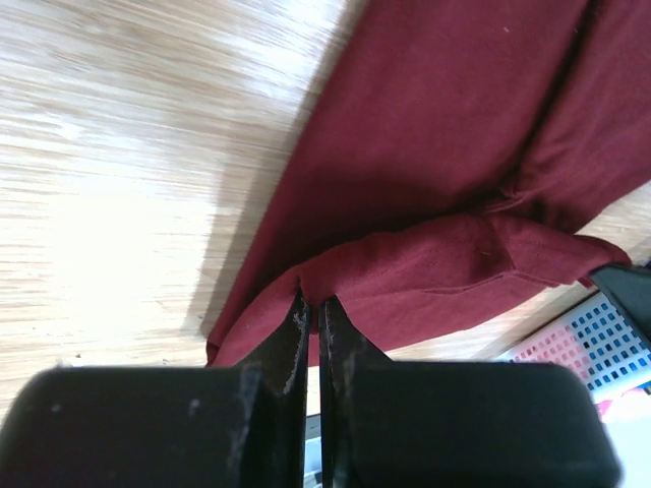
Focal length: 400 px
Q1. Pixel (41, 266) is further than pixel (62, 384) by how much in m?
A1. Depth-wise, pixel (41, 266) exceeds pixel (62, 384) by 0.122 m.

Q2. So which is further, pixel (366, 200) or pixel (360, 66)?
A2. For pixel (366, 200) versus pixel (360, 66), the deeper object is pixel (366, 200).

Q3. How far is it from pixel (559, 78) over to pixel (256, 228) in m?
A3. The estimated distance from pixel (256, 228) to pixel (559, 78) is 0.145 m.

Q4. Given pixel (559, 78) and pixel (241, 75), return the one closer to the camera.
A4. From the camera's viewpoint, the closer of pixel (559, 78) and pixel (241, 75) is pixel (241, 75).

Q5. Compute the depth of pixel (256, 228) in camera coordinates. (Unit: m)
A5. In this image, the depth of pixel (256, 228) is roughly 0.179 m.

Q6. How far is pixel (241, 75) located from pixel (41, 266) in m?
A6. Taking depth into account, pixel (241, 75) and pixel (41, 266) are 0.110 m apart.

